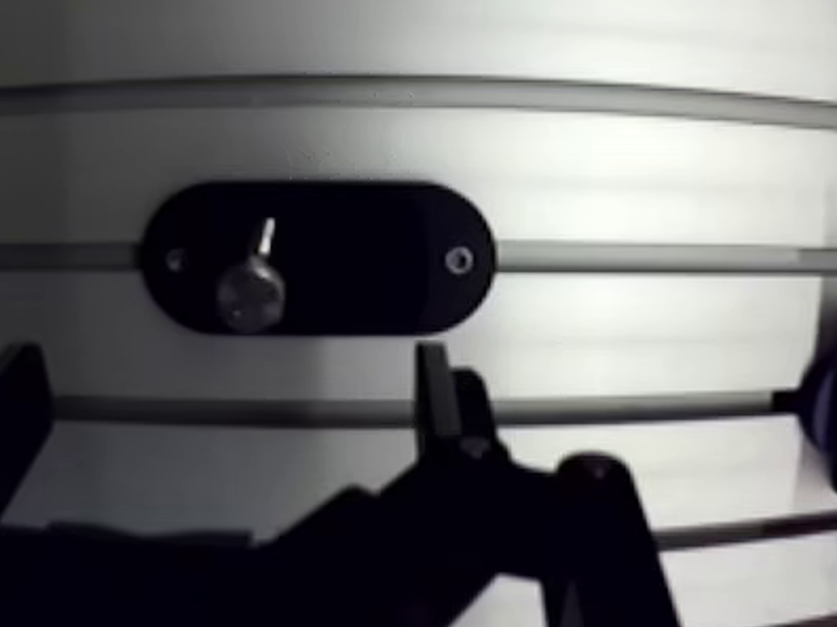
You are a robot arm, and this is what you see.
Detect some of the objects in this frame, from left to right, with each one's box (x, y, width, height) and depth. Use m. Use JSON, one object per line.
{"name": "black oval plate", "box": [135, 182, 360, 154], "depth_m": 0.232}
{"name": "silver metal bolt", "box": [216, 217, 69, 117], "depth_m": 0.192}

